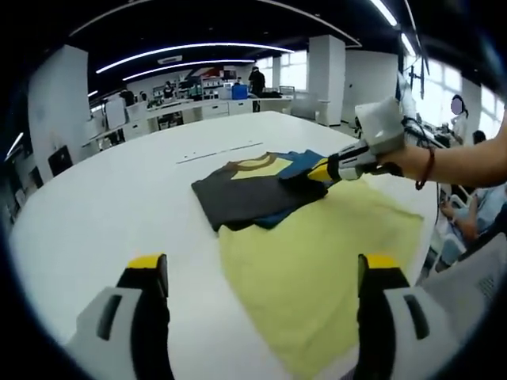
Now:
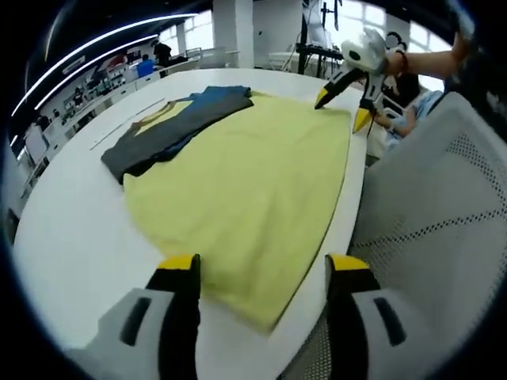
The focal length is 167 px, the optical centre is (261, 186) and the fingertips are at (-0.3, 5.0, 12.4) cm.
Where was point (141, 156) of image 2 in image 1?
[240, 212]
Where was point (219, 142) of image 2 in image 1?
[315, 228]
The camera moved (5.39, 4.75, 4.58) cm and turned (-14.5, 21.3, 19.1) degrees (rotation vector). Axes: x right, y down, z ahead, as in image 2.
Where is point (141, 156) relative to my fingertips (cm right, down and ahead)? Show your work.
Same point in image 1: (240, 212)
Lens distortion: too large to triangulate
Depth ~ 20.1 cm
Right of the camera ~ -18.0 cm
Down from the camera ~ -4.5 cm
From the fingertips = (right, down, depth) - fingertips = (-18.0, -4.5, 20.1) - (-0.3, 5.0, 12.4) = (-17.7, -9.5, 7.7) cm
Would the fingertips close on that exact spot? no
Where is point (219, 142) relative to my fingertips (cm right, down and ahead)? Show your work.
Same point in image 1: (315, 228)
Lens distortion: too large to triangulate
Depth ~ 22.8 cm
Right of the camera ~ -5.9 cm
Down from the camera ~ -6.3 cm
From the fingertips = (right, down, depth) - fingertips = (-5.9, -6.3, 22.8) - (-0.3, 5.0, 12.4) = (-5.6, -11.3, 10.4) cm
Would the fingertips close on that exact spot? no
